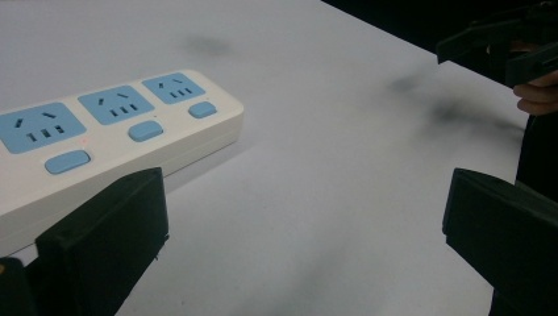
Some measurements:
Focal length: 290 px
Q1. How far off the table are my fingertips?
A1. 2.8 inches.

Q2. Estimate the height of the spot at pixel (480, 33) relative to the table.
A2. 3.6 inches.

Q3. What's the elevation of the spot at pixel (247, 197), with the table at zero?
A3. 0.0 inches.

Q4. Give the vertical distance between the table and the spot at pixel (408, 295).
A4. 0.0 inches.

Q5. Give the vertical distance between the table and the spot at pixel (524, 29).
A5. 4.2 inches.

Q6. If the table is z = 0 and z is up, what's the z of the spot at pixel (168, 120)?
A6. 1.1 inches.

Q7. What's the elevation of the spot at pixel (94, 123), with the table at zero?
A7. 1.1 inches.

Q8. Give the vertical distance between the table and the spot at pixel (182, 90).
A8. 1.1 inches.

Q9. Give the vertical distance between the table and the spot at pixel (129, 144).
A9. 1.1 inches.

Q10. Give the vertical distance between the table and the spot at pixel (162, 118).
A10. 1.1 inches.

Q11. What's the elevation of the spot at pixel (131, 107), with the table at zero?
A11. 1.1 inches.

